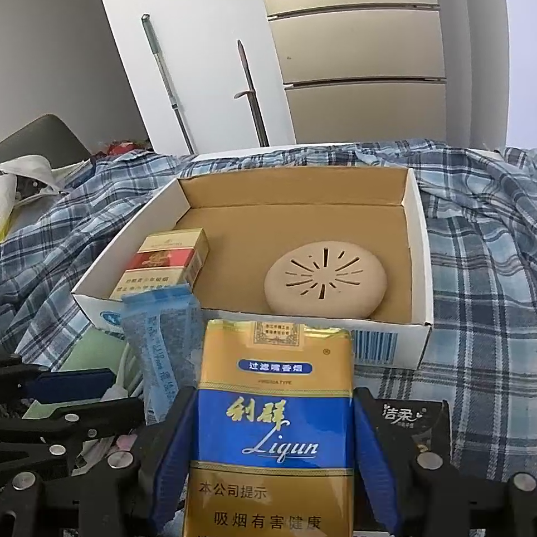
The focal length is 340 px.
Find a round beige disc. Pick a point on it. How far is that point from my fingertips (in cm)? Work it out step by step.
Where the fingertips would meet: pixel (273, 400), depth ≈ 12.9 cm
Round beige disc: pixel (335, 279), depth ≈ 22.4 cm
Ahead = object depth − fingertip depth = 22.4 − 12.9 = 9.5 cm
Right of the fingertips ≈ 4.2 cm
Down from the fingertips ≈ -5.4 cm
Distance = √(ahead² + right² + down²) = √(9.5² + 4.2² + (-5.4)²) = 11.7 cm
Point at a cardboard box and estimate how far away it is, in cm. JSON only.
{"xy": [258, 214], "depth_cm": 32.7}
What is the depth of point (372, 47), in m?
0.776
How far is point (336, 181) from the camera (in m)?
0.299
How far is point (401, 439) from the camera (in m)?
0.084
